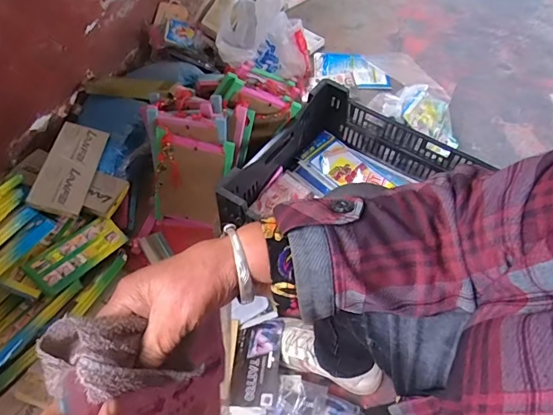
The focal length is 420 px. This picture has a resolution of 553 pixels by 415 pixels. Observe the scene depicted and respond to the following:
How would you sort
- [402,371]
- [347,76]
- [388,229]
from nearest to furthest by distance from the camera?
[388,229] → [402,371] → [347,76]

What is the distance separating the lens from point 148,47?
120.6 cm

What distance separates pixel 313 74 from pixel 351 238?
1061mm

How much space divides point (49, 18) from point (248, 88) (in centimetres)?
42.3

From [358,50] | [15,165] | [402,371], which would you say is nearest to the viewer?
[402,371]

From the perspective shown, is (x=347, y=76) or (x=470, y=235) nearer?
(x=470, y=235)

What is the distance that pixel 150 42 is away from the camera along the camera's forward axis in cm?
120.4

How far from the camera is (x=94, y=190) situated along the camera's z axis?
84.0cm

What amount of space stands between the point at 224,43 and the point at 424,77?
0.58 meters

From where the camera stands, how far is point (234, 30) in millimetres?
1088

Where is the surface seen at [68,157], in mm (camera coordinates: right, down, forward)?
(-415, -99, 835)

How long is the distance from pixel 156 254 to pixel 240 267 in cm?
63.6

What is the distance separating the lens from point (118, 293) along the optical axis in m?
0.30

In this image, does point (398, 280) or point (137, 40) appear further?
point (137, 40)

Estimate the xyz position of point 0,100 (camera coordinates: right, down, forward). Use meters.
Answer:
(-0.509, -0.197, 0.773)

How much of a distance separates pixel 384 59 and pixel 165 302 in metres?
1.17

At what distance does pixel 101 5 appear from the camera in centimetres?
99.9

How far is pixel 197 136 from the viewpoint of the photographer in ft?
2.69

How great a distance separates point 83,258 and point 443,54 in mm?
1149

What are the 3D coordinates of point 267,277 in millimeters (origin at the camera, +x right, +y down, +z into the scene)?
(-7, 53, 315)

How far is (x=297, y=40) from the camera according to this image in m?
1.19

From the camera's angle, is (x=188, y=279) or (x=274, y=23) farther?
(x=274, y=23)

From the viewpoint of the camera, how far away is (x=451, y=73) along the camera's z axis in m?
1.23
